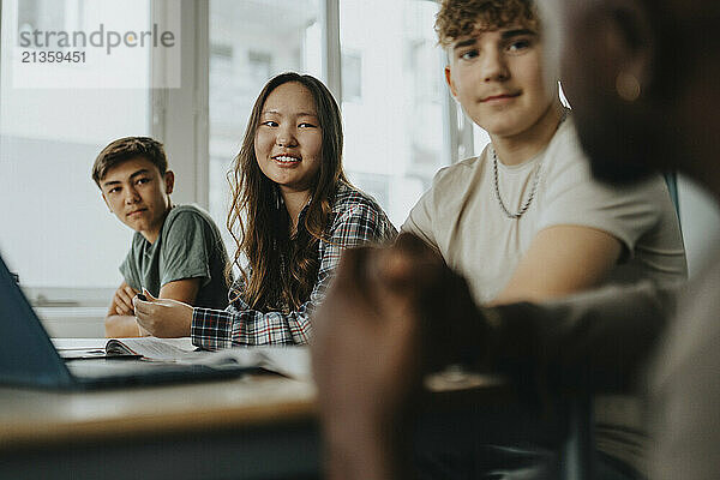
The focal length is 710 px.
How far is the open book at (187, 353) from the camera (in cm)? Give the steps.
Edge pixels: (55, 345), (310, 363)
True span ≈ 29.2 cm
Apparent span = √((310 - 55)² + (363 - 345)²) = 256 px
Distance = focal length × true span / apparent span = 710 × 29.2 / 256 = 81.0 cm
